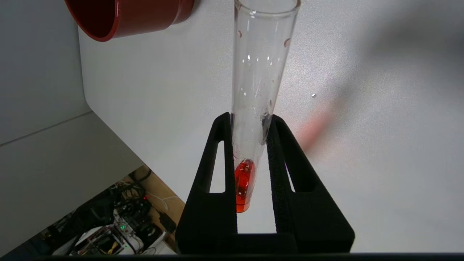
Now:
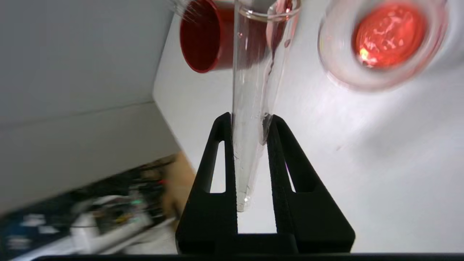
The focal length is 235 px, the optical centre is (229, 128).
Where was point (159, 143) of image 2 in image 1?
[120, 158]
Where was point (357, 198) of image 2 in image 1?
[352, 154]
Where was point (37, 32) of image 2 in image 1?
out of view
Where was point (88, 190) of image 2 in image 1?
[67, 230]
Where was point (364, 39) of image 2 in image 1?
out of view
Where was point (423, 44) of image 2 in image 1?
out of view
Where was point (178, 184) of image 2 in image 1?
[163, 196]
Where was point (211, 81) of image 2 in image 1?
[143, 63]
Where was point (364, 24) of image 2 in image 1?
out of view
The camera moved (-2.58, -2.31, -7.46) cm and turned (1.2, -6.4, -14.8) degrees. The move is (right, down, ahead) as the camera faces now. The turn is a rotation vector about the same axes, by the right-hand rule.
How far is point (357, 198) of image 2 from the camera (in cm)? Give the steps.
In image 1: (352, 154)
Lens distortion: small
Corrected for the turn = (352, 154) rotated by (-1.2, 6.4, 14.8) degrees = (375, 197)
Shift in x = 375 − 357 = 18 px
Pixels from centre = 375 − 229 = 146 px
Depth = (focal length × move right − pixels from centre × move ahead) ÷ shift = (235 × (-2.58) − 146 × (-7.46)) ÷ 18 = (-606.3 − (-1089.16)) ÷ 18 = 482.86 ÷ 18 = 26.8 cm
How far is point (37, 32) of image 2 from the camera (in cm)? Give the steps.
In image 1: out of view, so can't triangulate
Estimated depth ≈ 35.0 cm
